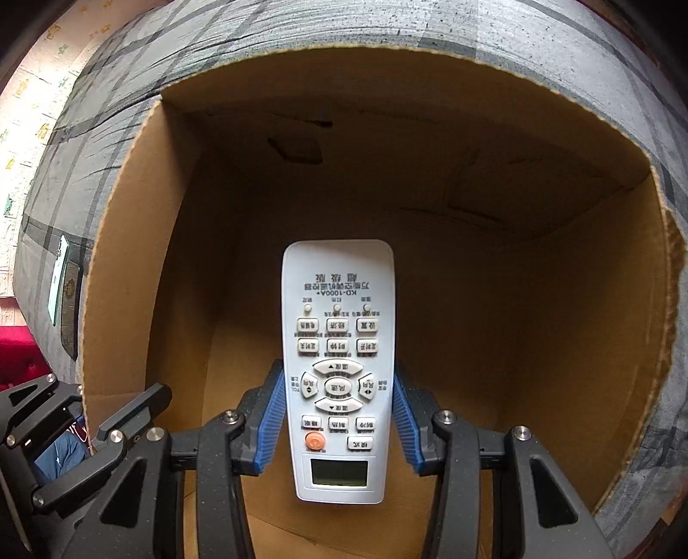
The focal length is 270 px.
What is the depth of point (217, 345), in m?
0.179
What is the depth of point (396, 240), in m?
0.156
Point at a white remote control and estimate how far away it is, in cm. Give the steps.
Pixel: (338, 286)
Opposite edges: (284, 371), (393, 371)
Apparent size = 393 - 284 = 109 px
Actual size ≈ 4.5 cm
Depth = focal length · actual size / apparent size = 270 · 4.5 / 109 = 11.1 cm
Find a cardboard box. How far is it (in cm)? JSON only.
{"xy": [536, 243], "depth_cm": 13.5}
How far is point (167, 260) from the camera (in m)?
0.118
